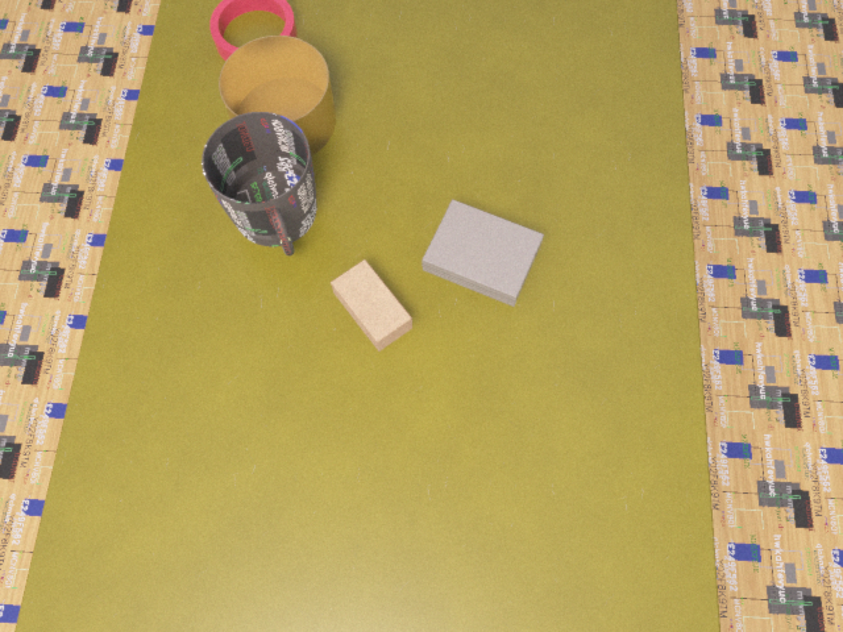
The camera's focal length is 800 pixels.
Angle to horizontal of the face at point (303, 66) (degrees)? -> approximately 90°
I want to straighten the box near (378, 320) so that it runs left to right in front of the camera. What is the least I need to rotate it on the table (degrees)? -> approximately 53°
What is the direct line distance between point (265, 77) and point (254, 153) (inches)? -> approximately 4.7 inches
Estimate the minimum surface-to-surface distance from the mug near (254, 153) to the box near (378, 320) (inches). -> approximately 1.8 inches
